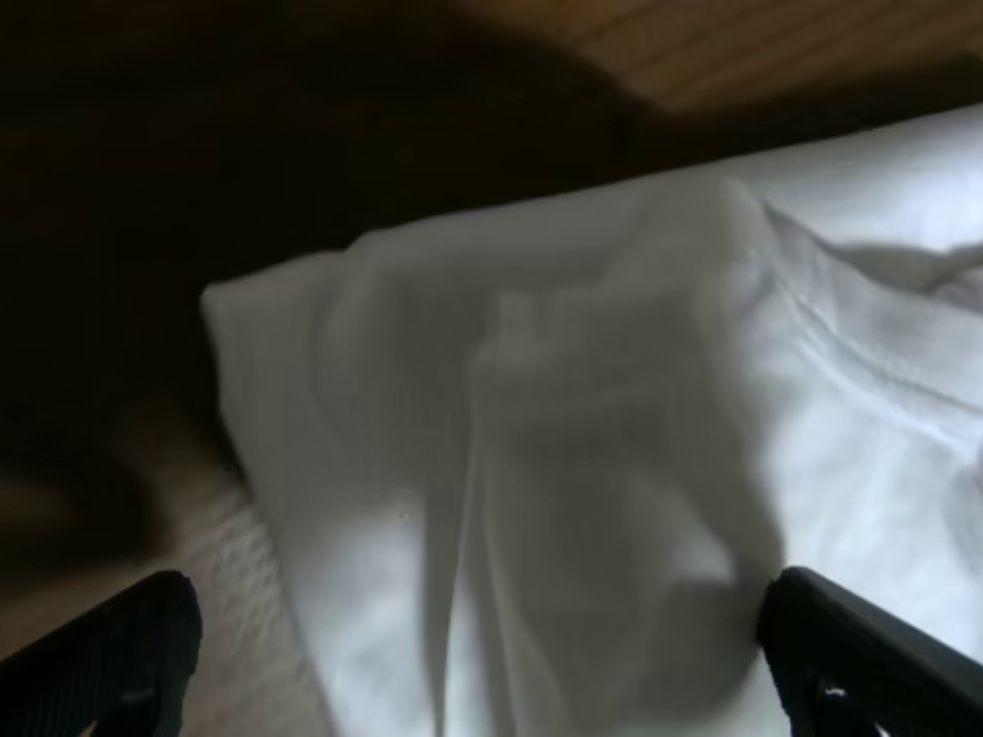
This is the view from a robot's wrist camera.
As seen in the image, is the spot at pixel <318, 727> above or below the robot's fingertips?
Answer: Below
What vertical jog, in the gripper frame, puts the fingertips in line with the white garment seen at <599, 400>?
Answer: Up by 2.6 cm
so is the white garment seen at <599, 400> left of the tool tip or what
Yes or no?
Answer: No
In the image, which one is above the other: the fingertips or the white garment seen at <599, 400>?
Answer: The white garment seen at <599, 400>
